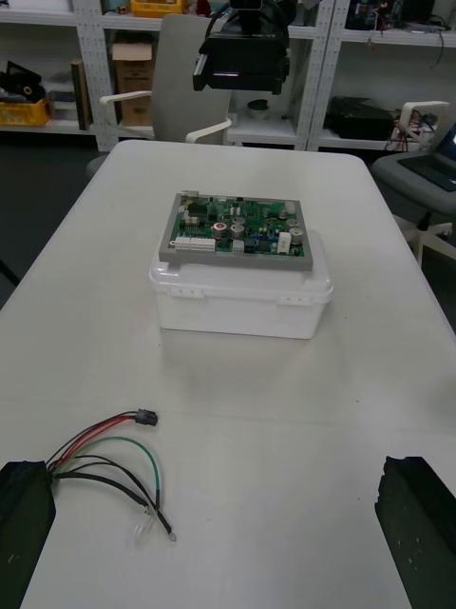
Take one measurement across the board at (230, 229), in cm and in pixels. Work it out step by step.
Real size ≈ 19.2 cm
Edge pixels: (167, 226), (306, 234)
Apparent size = sqrt((306 - 167)^2 + (234 - 226)^2) = 139 px
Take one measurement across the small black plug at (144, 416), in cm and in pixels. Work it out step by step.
Real size ≈ 2.7 cm
Edge pixels: (135, 416), (156, 418)
Apparent size = sqrt((156 - 135)^2 + (418 - 416)^2) = 21 px
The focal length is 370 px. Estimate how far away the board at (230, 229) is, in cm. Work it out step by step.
Depth = focal length * real size / apparent size = 370 * 19.2 / 139 = 51.1 cm
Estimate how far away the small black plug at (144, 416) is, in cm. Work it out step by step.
Depth = focal length * real size / apparent size = 370 * 2.7 / 21 = 47.6 cm
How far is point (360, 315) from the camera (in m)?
0.618
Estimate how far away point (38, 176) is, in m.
2.334
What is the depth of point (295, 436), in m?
0.456
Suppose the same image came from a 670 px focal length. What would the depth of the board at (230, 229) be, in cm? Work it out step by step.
Depth = focal length * real size / apparent size = 670 * 19.2 / 139 = 92.5 cm
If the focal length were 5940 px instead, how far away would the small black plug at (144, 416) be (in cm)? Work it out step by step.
Depth = focal length * real size / apparent size = 5940 * 2.7 / 21 = 763.7 cm
